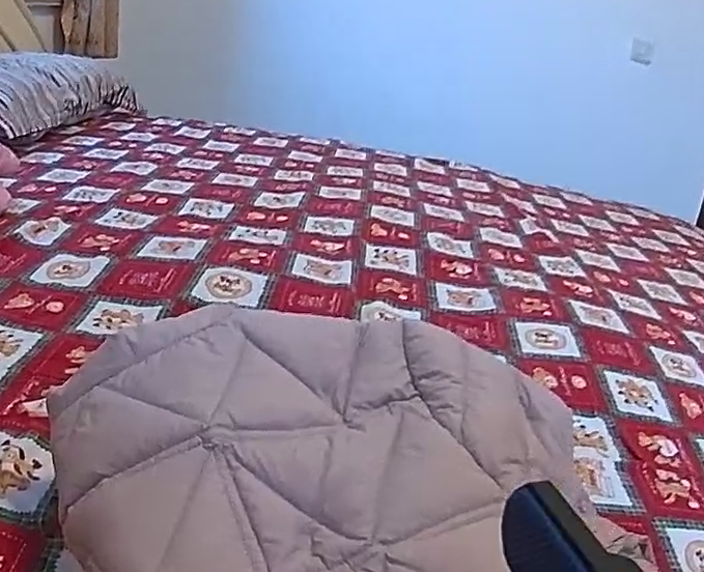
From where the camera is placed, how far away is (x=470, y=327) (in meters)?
0.748

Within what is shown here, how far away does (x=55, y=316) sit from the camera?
602 mm

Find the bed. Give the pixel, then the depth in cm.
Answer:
[593,314], 83.7 cm

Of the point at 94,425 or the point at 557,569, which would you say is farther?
the point at 94,425

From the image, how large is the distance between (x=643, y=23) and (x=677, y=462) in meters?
2.201

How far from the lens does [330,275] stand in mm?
804

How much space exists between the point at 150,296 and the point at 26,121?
705 millimetres

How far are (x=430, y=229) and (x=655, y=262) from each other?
476 mm

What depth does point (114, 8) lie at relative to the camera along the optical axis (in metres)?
1.899

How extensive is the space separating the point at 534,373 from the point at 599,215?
892 mm

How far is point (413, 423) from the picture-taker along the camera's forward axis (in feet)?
1.088

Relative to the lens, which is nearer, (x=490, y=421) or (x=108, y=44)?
(x=490, y=421)

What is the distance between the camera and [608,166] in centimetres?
240.7

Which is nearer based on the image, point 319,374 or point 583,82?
point 319,374

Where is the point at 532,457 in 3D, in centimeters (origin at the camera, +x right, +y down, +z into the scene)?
(10.2, 9.2, 33.4)

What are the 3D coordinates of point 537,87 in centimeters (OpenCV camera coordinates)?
(73.4, -75.2, 231.2)

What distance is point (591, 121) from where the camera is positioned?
2.350 meters

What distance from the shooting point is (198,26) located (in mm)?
2205
